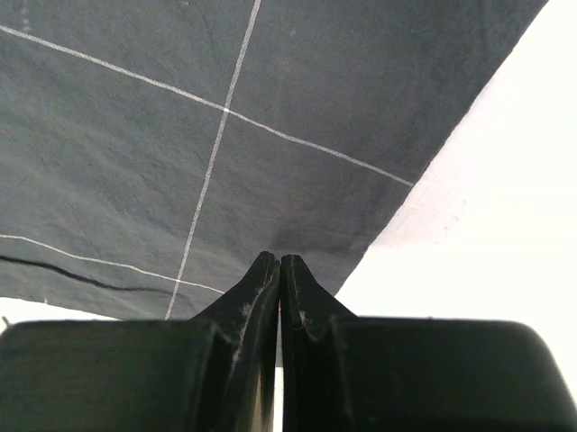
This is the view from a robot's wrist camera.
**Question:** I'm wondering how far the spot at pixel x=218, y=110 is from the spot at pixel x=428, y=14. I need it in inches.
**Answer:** 2.8 inches

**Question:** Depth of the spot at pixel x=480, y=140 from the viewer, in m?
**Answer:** 0.131 metres

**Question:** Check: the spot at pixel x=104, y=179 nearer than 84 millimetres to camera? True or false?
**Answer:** False

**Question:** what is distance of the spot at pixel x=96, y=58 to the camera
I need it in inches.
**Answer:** 4.4 inches

